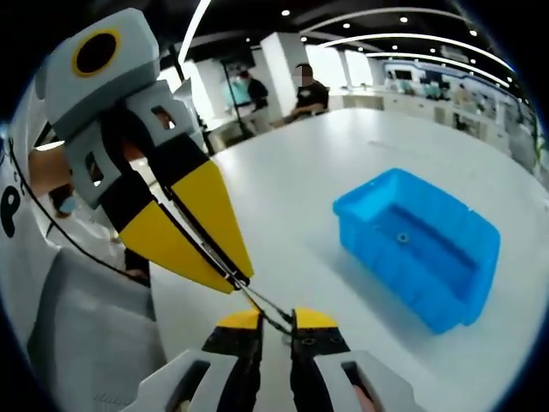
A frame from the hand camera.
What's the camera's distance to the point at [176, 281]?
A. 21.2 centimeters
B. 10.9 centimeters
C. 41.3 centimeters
A. 21.2 centimeters
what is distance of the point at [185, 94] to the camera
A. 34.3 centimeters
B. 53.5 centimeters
B. 53.5 centimeters
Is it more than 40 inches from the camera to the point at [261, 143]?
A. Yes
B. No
B. No
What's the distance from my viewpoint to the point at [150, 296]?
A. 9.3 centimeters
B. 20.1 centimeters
B. 20.1 centimeters
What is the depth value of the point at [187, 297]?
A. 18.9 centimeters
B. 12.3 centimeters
A. 18.9 centimeters
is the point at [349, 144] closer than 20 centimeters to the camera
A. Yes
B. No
B. No
